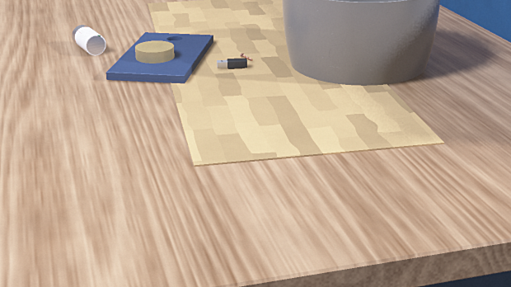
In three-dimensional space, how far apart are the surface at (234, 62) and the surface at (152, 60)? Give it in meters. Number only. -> 0.092
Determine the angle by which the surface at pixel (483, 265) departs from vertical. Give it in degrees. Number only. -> 0
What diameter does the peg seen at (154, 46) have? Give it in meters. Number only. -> 0.044
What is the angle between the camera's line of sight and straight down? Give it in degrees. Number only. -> 66
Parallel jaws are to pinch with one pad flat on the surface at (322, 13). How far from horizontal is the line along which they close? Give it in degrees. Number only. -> 1
